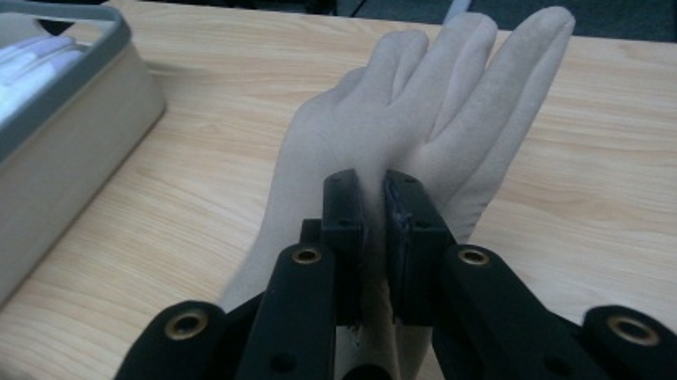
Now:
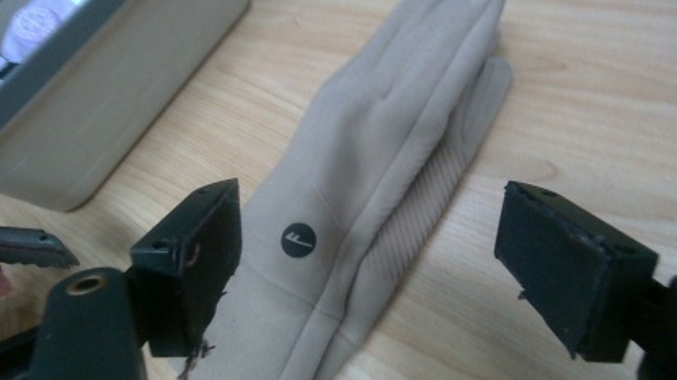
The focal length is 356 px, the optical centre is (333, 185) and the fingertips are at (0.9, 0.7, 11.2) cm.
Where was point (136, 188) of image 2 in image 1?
[48, 307]
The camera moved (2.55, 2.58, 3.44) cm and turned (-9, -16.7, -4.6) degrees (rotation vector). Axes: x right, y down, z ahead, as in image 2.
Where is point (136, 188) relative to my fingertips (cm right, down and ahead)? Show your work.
Match in image 1: (48, 307)
Lens distortion: small
With the camera's turn undone = (48, 307) rotated by (9, 16.7, 4.6) degrees = (190, 218)
Shift in x = 190 − 136 = 54 px
Pixels from centre = 190 − 333 = -143 px
Depth = (focal length × move right − pixels from centre × move ahead) / shift = (356 × 2.55 − (-143) × 3.44) / 54 = (907.8 − (-491.92)) / 54 = 1399.72 / 54 = 25.9 cm
Right of the camera ≈ -14.5 cm
Down from the camera ≈ 0.2 cm
From the fingertips = (right, down, depth) − fingertips = (-14.5, 0.2, 25.9) − (0.9, 0.7, 11.2) = (-15.4, -0.5, 14.7) cm
Between the fingers? no
